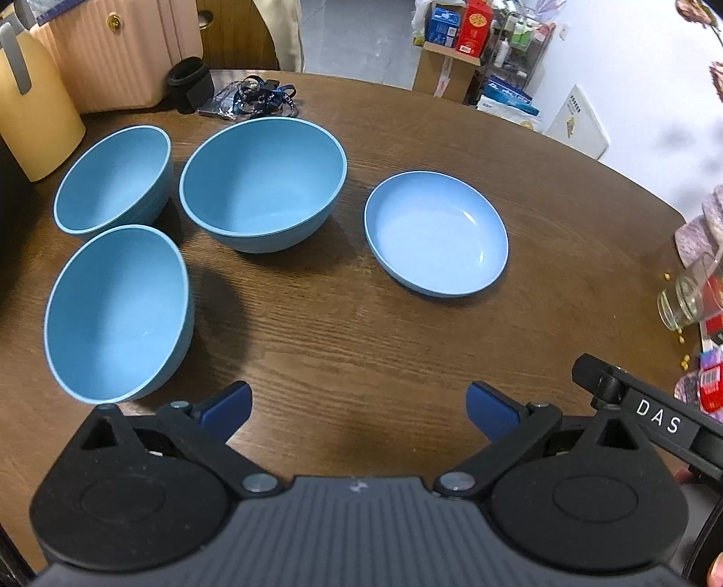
Prompt: How far does the camera sit from the spot at pixel (405, 144) (cm)?
Response: 40.1 centimeters.

Prompt: Is it the case that the spot at pixel (129, 432) is closer to the camera than the spot at pixel (327, 83)?
Response: Yes.

Prompt: How much farther away does the spot at pixel (450, 128) sit than the plate at (436, 235) (cm)?
Response: 9.0 centimeters.

Prompt: Tell me: the spot at pixel (271, 421) or the spot at pixel (551, 333), which is nearer the camera?
Response: The spot at pixel (271, 421).

Prompt: Work out how far the spot at pixel (560, 428) is from the camera's viewpoint. (Unit: cm)
Response: 8.1 centimeters.

Prompt: distance from the spot at pixel (450, 128) to the plate at (436, 235) (cm)?
Response: 20.9 centimeters.

